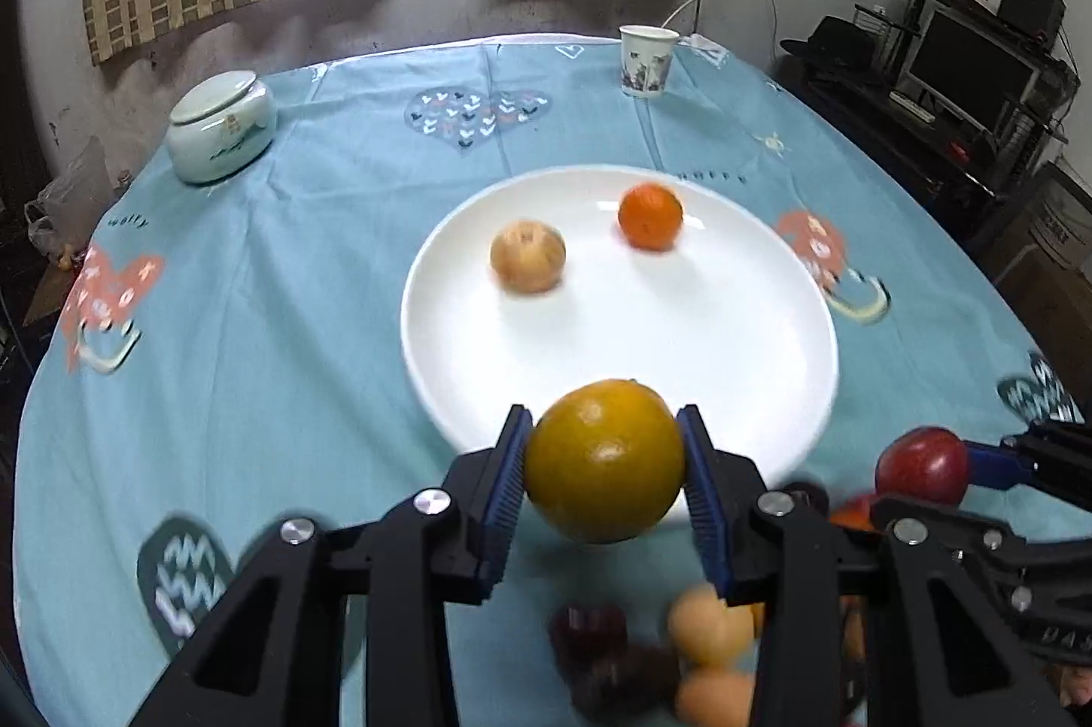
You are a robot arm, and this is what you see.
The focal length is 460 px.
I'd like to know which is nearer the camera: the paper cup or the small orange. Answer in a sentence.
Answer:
The nearer one is the small orange.
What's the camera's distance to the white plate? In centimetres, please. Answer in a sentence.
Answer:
It's about 28 cm away.
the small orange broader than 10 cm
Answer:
no
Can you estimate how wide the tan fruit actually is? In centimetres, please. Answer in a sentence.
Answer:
It's about 5 cm across.
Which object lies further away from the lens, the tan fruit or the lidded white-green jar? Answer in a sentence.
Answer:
The lidded white-green jar is further away.
